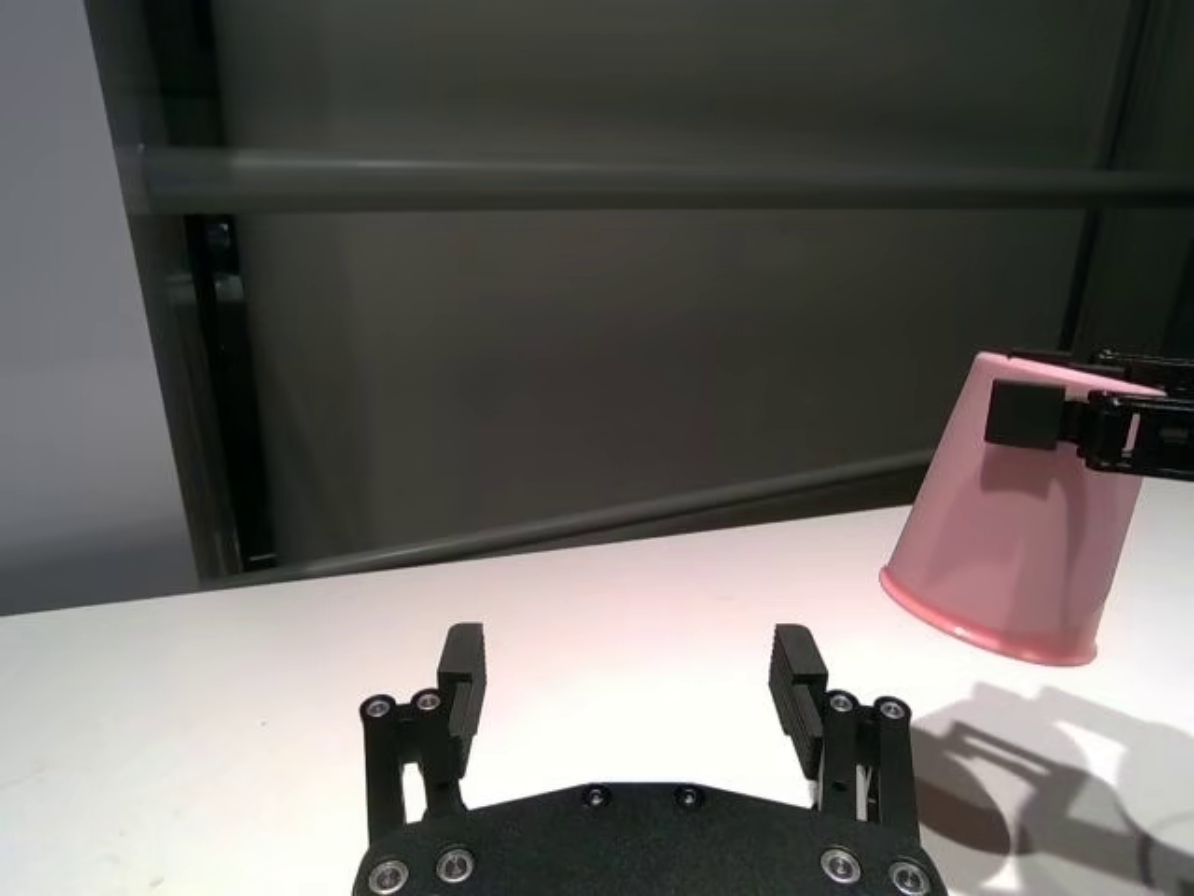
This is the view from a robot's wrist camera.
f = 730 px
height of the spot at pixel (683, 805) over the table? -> Its height is 13.6 cm.
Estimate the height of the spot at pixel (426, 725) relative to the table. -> It's 12.4 cm up.
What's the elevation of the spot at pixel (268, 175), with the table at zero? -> It's 22.8 cm up.
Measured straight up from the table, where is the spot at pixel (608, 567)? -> Its height is 0.0 cm.
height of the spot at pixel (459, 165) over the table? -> It's 23.7 cm up.
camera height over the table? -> It's 22.1 cm up.
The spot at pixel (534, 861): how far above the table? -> It's 13.6 cm up.
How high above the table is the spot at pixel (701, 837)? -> It's 13.7 cm up.
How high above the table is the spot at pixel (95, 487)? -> Its height is 5.0 cm.
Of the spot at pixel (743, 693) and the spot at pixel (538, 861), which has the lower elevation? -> The spot at pixel (743, 693) is lower.
